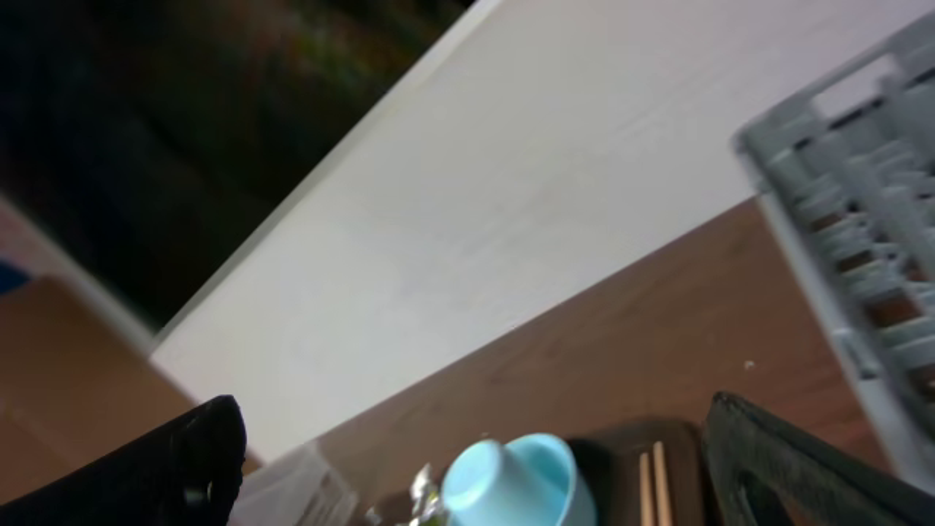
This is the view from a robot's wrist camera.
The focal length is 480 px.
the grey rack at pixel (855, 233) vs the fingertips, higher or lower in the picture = Higher.
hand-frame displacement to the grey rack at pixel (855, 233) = 302 millimetres to the right, 60 millimetres down and 271 millimetres forward.
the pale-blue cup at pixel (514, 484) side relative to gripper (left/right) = Right.
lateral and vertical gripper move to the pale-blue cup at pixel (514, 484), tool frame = 34 millimetres to the right and 200 millimetres down.
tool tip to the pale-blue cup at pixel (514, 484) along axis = 158 millimetres.
